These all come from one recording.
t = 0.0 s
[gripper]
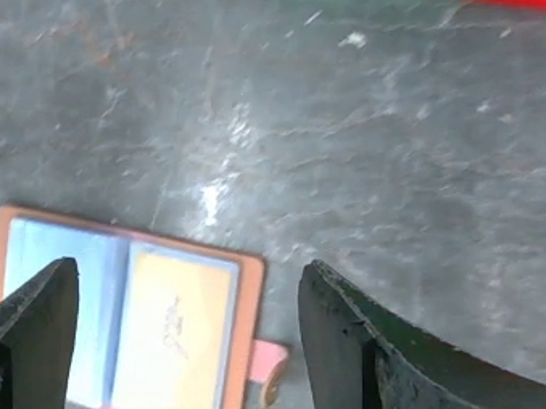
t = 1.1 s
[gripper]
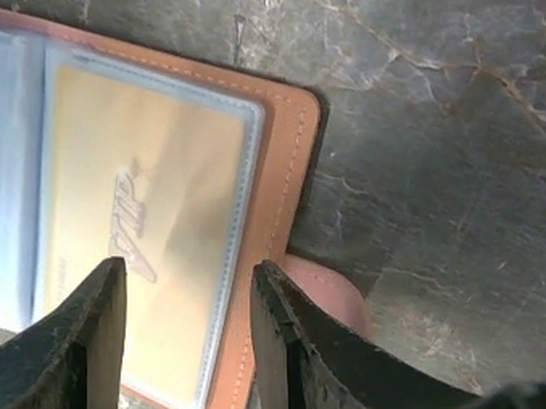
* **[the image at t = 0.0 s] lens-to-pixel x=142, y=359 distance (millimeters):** 330
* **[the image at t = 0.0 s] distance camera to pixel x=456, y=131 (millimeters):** 292
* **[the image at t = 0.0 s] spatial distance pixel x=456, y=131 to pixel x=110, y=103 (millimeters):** 175
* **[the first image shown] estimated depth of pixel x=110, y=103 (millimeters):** 334
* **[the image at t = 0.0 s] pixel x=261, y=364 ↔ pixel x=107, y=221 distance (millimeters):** 113
